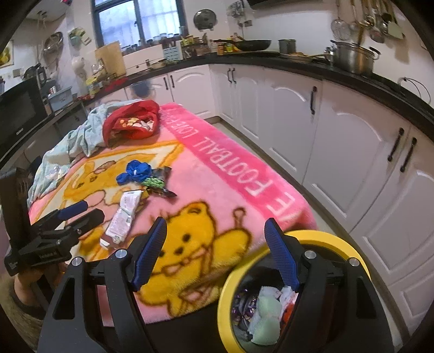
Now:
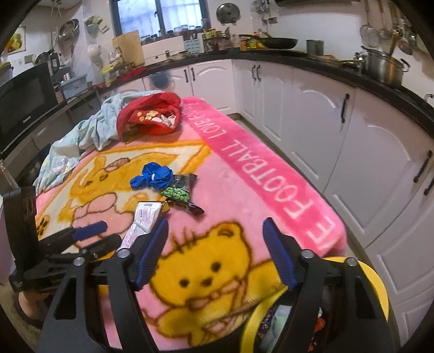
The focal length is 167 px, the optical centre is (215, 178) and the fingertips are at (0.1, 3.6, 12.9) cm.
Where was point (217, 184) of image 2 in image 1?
[188, 173]
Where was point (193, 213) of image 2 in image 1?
[167, 197]
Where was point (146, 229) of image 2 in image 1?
[130, 212]
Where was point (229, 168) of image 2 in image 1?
[199, 160]
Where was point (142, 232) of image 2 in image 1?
[126, 216]
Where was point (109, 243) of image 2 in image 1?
[91, 218]
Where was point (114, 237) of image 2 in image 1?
[96, 213]
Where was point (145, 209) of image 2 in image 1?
[128, 196]
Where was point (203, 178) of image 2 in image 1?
[176, 170]
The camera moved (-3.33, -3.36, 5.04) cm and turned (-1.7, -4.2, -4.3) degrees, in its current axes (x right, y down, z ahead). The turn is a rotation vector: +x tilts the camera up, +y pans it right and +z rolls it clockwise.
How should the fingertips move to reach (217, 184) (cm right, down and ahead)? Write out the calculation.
Match in image 1: (188, 173)
Lens distortion: small
Without the rotation = (188, 173) rotated by (1.7, 4.2, 4.3) degrees = (201, 167)
Parallax in y = 167 - 184 = -17 px
Pixels from centre = 167 - 178 = -11 px
Depth = (focal length · move down - pixels from centre · move ahead) / parallax = (167 · (-3.36) - (-11) · 5.04) / (-17) = (-561.12 - (-55.44)) / (-17) = -505.68 / (-17) = 29.7 cm
Right of the camera = (x - centre x) · depth / focal length = (217 - 215) · 29.7 / 167 = 0.4 cm
Down from the camera = (y - centre y) · depth / focal length = (184 - 178) · 29.7 / 167 = 1.1 cm
From the fingertips = (right, down, depth) - fingertips = (0.4, 1.1, 29.7) - (0.1, 3.6, 12.9) = (0.3, -2.5, 16.8) cm
Would closing now pinch that exact spot? no
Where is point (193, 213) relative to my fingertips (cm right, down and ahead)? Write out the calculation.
Match in image 1: (167, 197)
Lens distortion: small
Without the rotation = (167, 197) rotated by (1.7, 4.2, 4.3) degrees = (179, 189)
Parallax in y = 189 - 213 = -24 px
Pixels from centre = 189 - 178 = 11 px
Depth = (focal length · move down - pixels from centre · move ahead) / parallax = (167 · (-3.36) - 11 · 5.04) / (-24) = (-561.12 - 55.44) / (-24) = -616.56 / (-24) = 25.7 cm
Right of the camera ≈ -3.5 cm
Down from the camera ≈ 5.6 cm
From the fingertips = (right, down, depth) - fingertips = (-3.5, 5.6, 25.7) - (0.1, 3.6, 12.9) = (-3.6, 2.0, 12.8) cm
Would closing now pinch that exact spot? no
